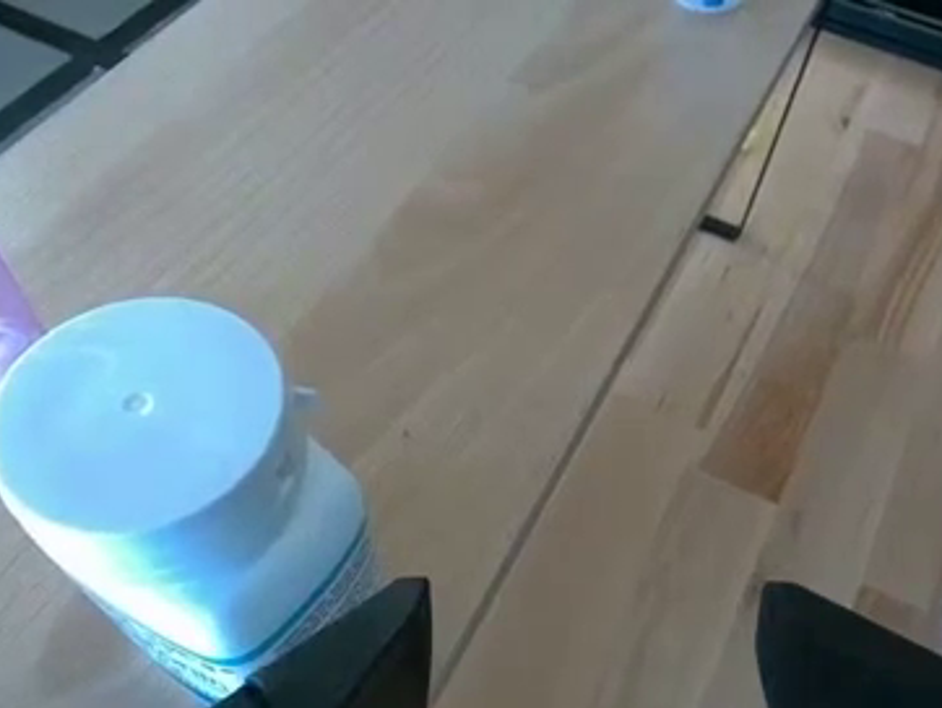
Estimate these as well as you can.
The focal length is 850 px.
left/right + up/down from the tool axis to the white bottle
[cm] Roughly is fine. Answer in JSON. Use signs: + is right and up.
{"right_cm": -6, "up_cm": 2}
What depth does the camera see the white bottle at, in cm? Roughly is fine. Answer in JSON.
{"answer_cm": 11}
